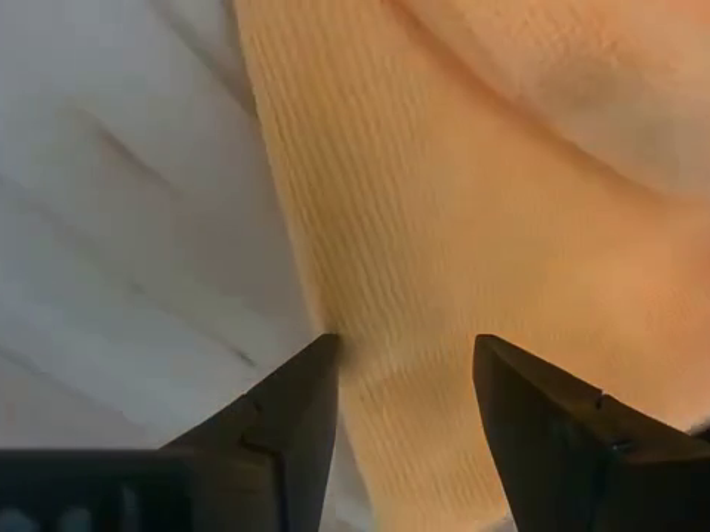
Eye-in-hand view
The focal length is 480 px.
Give me the range from the camera to the spot at (x=49, y=201).
Options: 0.102 metres | 0.060 metres | 0.035 metres
0.102 metres

Give me the range from the camera to the spot at (x=144, y=105).
Options: 0.101 metres | 0.025 metres | 0.203 metres | 0.050 metres
0.101 metres

Give me the range from the camera to the spot at (x=389, y=231).
Options: 0.070 metres | 0.118 metres
0.118 metres

